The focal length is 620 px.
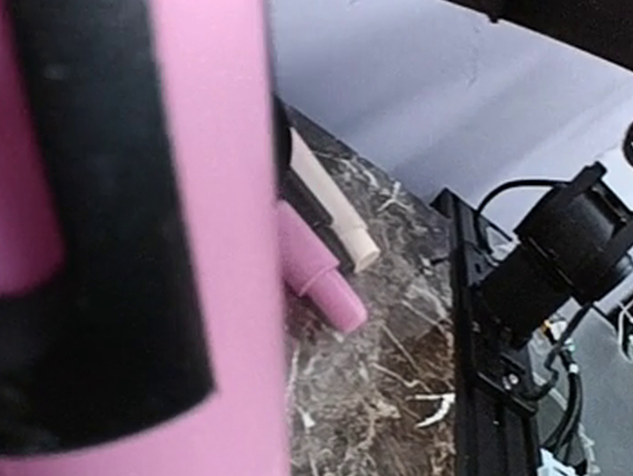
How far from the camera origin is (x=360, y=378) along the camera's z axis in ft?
1.163

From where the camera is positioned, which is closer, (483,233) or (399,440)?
(399,440)

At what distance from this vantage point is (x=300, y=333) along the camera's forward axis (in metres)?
0.351

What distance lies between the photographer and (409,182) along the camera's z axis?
0.703 meters

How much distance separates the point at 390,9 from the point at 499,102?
0.503 ft

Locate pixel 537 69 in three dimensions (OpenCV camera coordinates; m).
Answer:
(0.238, -0.179, 0.623)

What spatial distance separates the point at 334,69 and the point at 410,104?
9.0 centimetres

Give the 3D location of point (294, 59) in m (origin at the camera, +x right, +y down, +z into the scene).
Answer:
(-0.022, -0.193, 0.653)

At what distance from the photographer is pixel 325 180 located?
0.443 meters

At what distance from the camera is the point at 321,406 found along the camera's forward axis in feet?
1.046

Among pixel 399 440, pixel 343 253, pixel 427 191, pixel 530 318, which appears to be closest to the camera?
pixel 399 440

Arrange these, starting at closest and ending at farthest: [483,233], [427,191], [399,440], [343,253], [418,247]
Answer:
[399,440] < [343,253] < [418,247] < [483,233] < [427,191]

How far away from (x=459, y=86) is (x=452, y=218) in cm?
14.2

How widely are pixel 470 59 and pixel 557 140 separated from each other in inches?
5.34

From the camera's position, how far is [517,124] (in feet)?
2.151

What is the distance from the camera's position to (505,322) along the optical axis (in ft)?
1.584

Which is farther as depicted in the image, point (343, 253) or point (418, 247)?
point (418, 247)

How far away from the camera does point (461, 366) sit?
0.434 m

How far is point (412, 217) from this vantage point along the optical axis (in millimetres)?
577

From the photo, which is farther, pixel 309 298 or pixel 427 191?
pixel 427 191

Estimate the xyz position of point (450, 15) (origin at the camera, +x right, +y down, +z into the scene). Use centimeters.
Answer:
(14.1, -23.0, 61.1)

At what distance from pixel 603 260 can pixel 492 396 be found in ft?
0.416

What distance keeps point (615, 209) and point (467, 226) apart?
229mm
